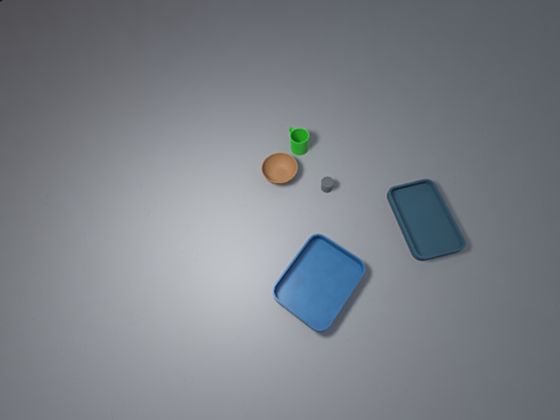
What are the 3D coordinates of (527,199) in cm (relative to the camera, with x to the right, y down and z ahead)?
(85.6, -3.8, 110.2)

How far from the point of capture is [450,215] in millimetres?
1069

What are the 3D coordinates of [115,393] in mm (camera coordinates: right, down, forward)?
(-479, 535, 929)

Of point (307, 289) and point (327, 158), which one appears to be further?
point (327, 158)

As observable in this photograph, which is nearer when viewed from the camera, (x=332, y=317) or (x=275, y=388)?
(x=275, y=388)

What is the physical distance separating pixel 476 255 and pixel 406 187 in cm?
31.3

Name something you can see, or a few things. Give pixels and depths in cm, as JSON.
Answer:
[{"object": "tray", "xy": [318, 282], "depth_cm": 102.5}, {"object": "mug", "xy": [298, 137], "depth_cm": 126.0}, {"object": "bowl", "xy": [279, 168], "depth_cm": 122.6}]

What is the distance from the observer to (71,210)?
3.987 ft

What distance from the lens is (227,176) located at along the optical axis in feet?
4.04

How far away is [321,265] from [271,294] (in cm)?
18.8

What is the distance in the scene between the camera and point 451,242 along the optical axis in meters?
1.05

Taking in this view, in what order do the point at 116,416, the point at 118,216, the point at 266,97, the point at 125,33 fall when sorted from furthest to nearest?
1. the point at 125,33
2. the point at 266,97
3. the point at 118,216
4. the point at 116,416

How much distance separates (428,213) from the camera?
110.2 centimetres

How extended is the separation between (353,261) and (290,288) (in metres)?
0.23

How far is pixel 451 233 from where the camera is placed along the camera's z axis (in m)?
1.06

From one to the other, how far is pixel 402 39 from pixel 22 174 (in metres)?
1.77

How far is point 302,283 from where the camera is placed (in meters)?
1.03

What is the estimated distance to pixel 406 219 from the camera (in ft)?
3.60
